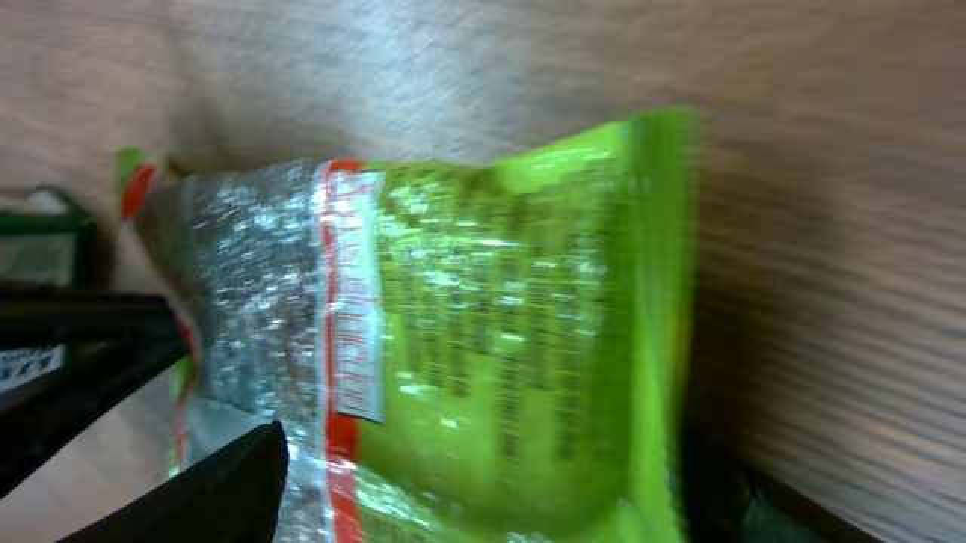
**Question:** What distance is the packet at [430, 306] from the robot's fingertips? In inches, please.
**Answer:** approximately 1.2 inches

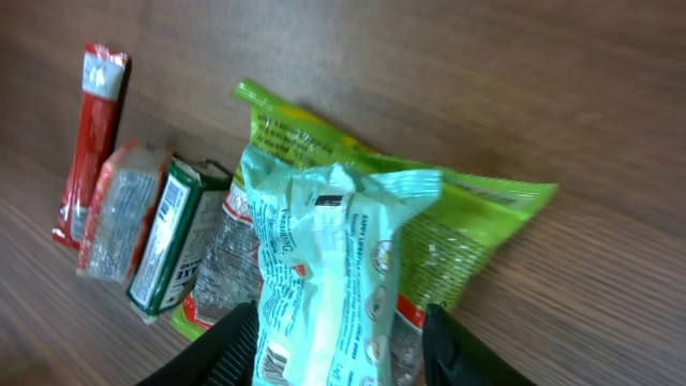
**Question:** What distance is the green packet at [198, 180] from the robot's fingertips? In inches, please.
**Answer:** approximately 4.9 inches

